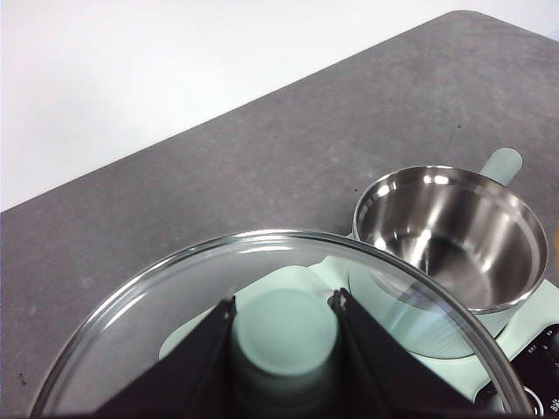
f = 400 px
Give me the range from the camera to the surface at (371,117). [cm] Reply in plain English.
The distance between the lens and the surface at (371,117) is 68 centimeters.
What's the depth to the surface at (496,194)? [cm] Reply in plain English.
From the lens, the surface at (496,194) is about 36 centimeters away.
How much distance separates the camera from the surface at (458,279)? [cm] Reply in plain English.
From the lens, the surface at (458,279) is about 40 centimeters away.
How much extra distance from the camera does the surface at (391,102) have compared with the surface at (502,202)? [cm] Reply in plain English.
The surface at (391,102) is farther from the camera than the surface at (502,202) by 34 centimeters.
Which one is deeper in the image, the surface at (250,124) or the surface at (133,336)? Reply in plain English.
Between the surface at (133,336) and the surface at (250,124), the object deeper in the scene is the surface at (250,124).
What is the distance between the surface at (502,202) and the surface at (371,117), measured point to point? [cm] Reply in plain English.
The segment joining the surface at (502,202) and the surface at (371,117) has a length of 35 centimeters.
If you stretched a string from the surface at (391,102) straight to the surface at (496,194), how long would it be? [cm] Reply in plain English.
The surface at (496,194) lies at a distance from the surface at (391,102) of about 38 centimeters.
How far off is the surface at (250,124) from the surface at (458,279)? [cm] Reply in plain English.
The surface at (458,279) and the surface at (250,124) are 43 centimeters apart.
